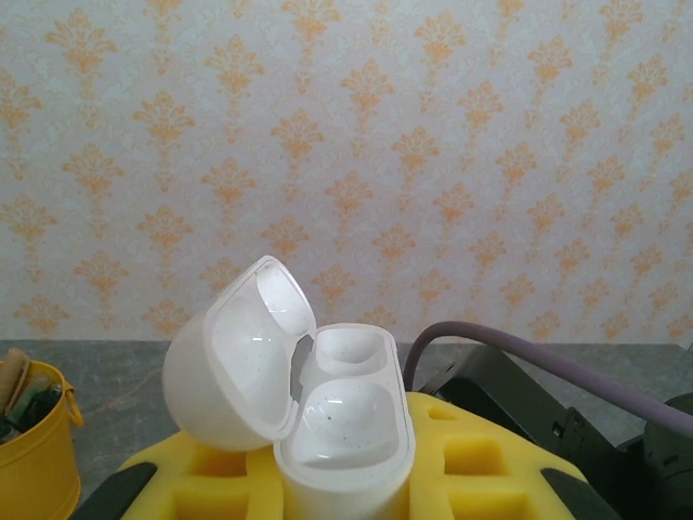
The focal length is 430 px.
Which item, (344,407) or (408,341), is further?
(408,341)

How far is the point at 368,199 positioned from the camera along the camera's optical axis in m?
0.533

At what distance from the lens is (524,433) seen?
17.3 cm

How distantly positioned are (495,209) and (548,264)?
0.141m

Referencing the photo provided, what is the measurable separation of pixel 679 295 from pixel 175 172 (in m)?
0.815

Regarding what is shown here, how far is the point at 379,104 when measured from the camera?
0.484 m

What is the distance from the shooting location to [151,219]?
1.614 ft

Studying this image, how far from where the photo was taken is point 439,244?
1.909ft

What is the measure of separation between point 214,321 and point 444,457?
0.132ft

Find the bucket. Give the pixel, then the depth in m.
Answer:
(35, 450), 0.292 m

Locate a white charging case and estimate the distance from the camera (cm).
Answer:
[344, 428], 6.8 cm

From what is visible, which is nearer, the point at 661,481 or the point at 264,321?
the point at 264,321

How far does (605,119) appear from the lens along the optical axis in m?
0.546

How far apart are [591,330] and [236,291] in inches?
30.92

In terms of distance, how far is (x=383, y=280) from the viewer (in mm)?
590

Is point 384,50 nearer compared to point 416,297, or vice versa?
point 384,50

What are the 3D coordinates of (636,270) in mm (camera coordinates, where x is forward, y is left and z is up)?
(674, -471, -15)

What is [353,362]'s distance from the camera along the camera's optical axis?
9.5 centimetres

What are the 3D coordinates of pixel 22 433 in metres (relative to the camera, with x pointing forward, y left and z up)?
(0.306, 0.232, -0.125)
